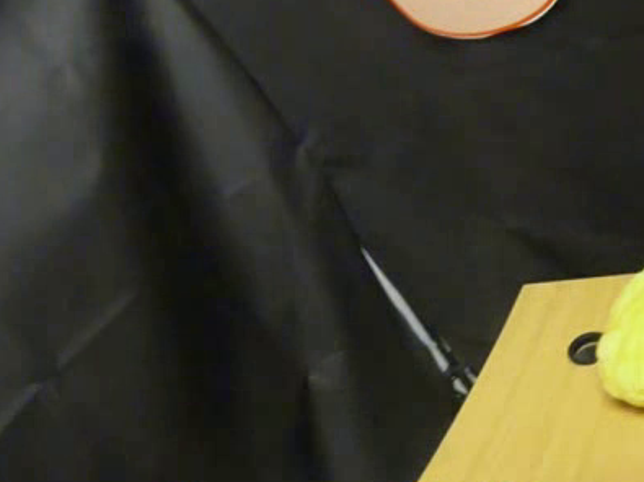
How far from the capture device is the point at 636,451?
42.1cm

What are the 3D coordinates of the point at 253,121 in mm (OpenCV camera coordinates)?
(-119, -239, 904)

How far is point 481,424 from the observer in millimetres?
600

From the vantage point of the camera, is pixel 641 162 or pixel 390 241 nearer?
pixel 641 162

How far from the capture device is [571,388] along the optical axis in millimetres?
560

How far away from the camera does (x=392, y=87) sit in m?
0.81

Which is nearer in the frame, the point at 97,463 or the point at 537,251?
the point at 97,463

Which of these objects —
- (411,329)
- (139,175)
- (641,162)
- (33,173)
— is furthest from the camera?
(411,329)

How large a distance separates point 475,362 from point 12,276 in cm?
90.4

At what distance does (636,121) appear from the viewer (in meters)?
0.60

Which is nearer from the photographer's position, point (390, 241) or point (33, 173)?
point (33, 173)

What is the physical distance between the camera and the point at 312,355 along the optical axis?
0.93 m

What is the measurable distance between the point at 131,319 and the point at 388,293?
1.651 ft

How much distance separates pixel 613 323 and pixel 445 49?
1.575ft

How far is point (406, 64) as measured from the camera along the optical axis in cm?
76.3

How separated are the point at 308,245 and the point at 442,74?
393mm

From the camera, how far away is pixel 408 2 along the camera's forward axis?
684 mm

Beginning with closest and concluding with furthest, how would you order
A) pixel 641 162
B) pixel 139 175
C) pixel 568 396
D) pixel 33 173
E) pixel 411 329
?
1. pixel 568 396
2. pixel 641 162
3. pixel 33 173
4. pixel 139 175
5. pixel 411 329

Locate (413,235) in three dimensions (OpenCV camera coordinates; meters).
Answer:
(0.171, -0.013, 0.994)

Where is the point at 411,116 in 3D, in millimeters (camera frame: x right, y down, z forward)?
(140, -230, 825)

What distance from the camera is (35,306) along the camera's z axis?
706mm

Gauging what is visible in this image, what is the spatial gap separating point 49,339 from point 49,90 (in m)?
0.45

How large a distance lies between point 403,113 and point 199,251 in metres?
0.43
